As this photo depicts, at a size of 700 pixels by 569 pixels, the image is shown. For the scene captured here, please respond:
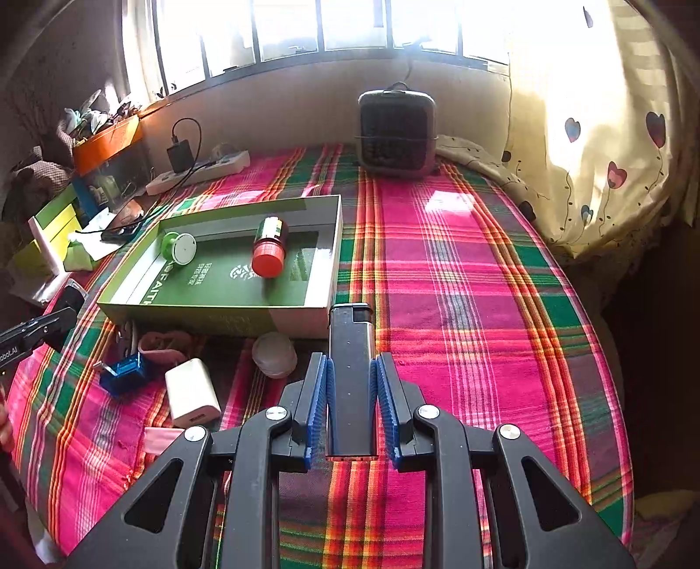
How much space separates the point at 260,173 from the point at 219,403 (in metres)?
0.413

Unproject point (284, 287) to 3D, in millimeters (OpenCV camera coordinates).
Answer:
(-55, -5, 228)

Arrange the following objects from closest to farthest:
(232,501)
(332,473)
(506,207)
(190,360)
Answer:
(232,501) < (332,473) < (190,360) < (506,207)

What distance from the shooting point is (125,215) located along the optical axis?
360mm

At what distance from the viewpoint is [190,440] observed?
0.061m

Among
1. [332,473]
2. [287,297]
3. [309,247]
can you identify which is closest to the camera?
[332,473]

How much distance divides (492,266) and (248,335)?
225mm

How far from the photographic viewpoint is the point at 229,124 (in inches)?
19.51

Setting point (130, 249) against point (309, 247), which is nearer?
point (309, 247)

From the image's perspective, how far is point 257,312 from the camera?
0.171 metres

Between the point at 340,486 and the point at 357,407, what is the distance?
6.1cm

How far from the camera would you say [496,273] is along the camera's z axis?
225 millimetres

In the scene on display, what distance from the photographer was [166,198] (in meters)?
0.435

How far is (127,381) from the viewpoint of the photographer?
15.6cm

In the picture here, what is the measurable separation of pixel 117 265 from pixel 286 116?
44.7 centimetres

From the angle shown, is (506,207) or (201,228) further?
(506,207)

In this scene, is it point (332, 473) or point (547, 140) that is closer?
point (332, 473)

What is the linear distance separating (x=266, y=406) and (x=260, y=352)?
0.118 feet

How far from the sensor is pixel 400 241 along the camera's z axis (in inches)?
10.40

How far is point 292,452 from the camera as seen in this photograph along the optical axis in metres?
0.067

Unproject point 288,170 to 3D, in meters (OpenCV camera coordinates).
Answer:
(-0.105, -0.216, 0.432)

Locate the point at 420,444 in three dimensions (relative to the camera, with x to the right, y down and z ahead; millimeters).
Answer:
(21, 45, 69)

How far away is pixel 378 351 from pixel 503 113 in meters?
0.526
